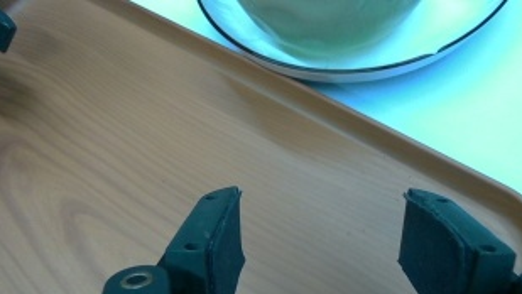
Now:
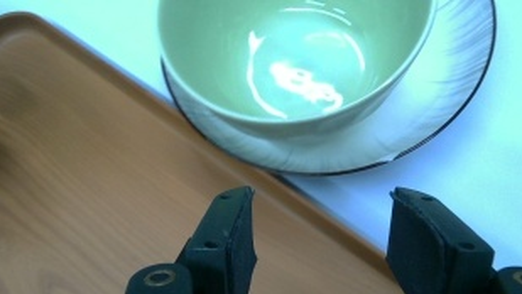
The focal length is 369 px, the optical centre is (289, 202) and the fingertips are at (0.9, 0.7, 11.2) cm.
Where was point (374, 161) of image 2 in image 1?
[416, 54]
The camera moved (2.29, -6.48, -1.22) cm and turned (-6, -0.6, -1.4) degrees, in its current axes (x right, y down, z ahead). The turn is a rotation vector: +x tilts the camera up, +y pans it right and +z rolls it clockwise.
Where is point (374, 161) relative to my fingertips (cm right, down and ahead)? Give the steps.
Same point in image 1: (416, 54)
Lens distortion: small
Without the rotation = (416, 54) rotated by (6, 0.6, 1.4) degrees = (431, 10)
Shift in y = 10 - 161 = -151 px
Pixels from centre = 10 - 202 = -192 px
Depth = (focal length · move down - pixels from centre · move ahead) / shift = (369 · (-6.48) - (-192) · (-1.22)) / (-151) = (-2391.12 - 234.24) / (-151) = -2625.36 / (-151) = 17.4 cm
Right of the camera = (x - centre x) · depth / focal length = (374 - 289) · 17.4 / 369 = 4.0 cm
Down from the camera = (y - centre y) · depth / focal length = (161 - 202) · 17.4 / 369 = -1.9 cm
Offset = (right, down, depth) - fingertips = (4.0, -1.9, 17.4) - (0.9, 0.7, 11.2) = (3.1, -2.6, 6.2) cm
Between the fingers? no
